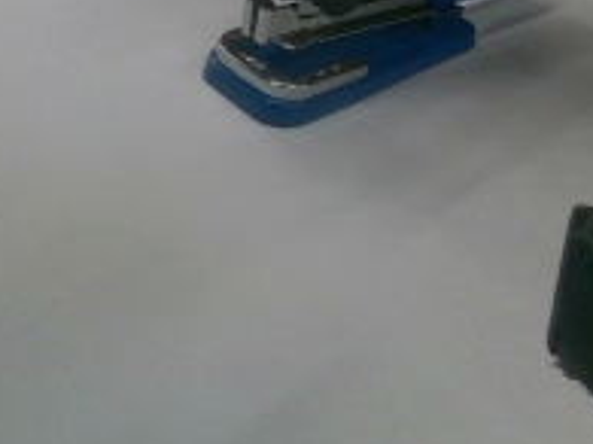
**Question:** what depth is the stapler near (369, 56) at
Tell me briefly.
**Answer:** Somewhere near 29 cm.

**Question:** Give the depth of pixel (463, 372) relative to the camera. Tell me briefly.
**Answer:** Looks like 19 cm.

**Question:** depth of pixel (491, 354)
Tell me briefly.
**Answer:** Somewhere near 20 cm.

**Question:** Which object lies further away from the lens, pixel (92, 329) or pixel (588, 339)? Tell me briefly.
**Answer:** The more distant is pixel (92, 329).

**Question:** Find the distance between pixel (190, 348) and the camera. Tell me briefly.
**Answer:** The camera is 18 cm from pixel (190, 348).

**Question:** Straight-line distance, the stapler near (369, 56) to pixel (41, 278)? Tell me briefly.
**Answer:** Roughly 17 cm in a straight line.

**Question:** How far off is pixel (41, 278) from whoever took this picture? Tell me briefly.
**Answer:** Pixel (41, 278) sits about 19 cm away.

